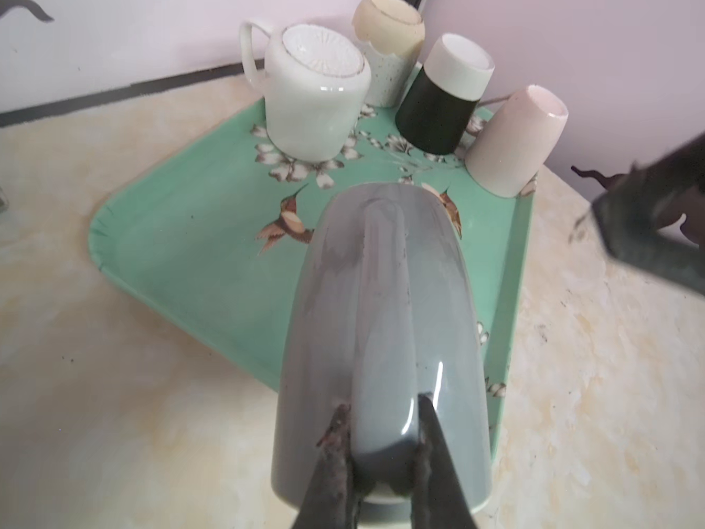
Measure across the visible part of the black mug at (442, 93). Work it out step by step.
True size ≈ 7.4 cm
Endpoints: (414, 79), (474, 109)
Size in pixels = √((474 − 414)² + (109 − 79)²) = 67 px
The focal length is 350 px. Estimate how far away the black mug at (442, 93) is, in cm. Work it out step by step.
Depth = focal length × true size / size in pixels = 350 × 7.4 / 67 = 38.7 cm
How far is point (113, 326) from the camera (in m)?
0.216
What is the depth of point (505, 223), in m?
0.400
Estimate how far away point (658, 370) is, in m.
0.353
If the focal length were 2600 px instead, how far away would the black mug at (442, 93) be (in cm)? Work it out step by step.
Depth = focal length × true size / size in pixels = 2600 × 7.4 / 67 = 287.2 cm
